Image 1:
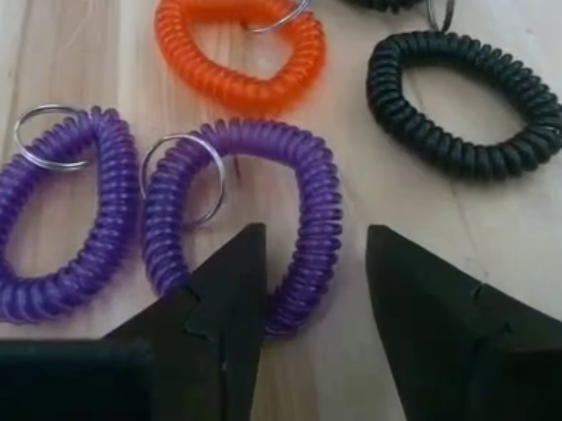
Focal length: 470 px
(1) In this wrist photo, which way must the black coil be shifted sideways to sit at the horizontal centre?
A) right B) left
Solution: B)
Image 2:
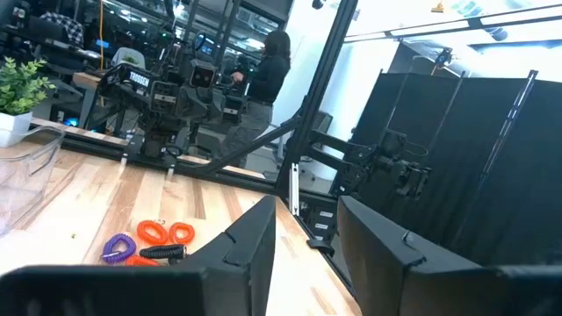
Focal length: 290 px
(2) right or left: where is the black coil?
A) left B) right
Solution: A)
